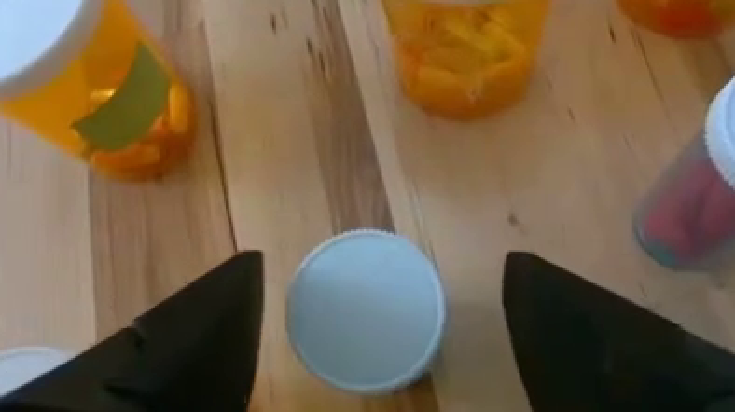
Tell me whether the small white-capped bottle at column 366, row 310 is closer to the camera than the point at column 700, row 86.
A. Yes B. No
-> A. Yes
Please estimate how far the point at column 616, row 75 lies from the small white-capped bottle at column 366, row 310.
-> 4 in
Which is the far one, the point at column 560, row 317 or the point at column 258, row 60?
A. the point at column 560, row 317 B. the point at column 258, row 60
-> B. the point at column 258, row 60
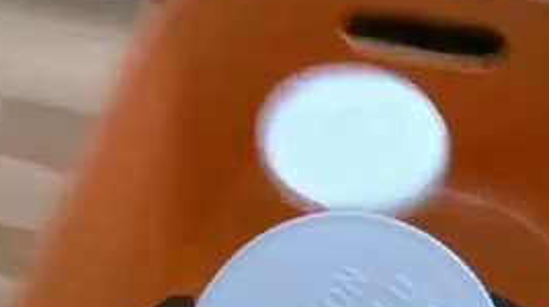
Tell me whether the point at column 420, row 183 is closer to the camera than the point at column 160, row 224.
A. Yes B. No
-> A. Yes
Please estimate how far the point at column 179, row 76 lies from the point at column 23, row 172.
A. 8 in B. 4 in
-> B. 4 in
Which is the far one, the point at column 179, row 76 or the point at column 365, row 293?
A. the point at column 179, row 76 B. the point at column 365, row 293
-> A. the point at column 179, row 76
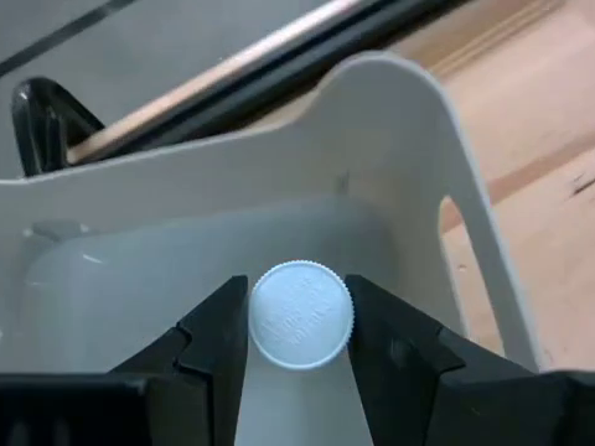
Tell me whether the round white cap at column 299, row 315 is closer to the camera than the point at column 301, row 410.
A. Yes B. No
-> A. Yes
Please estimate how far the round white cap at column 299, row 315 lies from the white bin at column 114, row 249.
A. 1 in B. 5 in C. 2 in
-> B. 5 in
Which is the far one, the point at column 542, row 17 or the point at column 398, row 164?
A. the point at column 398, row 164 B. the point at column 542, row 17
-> B. the point at column 542, row 17
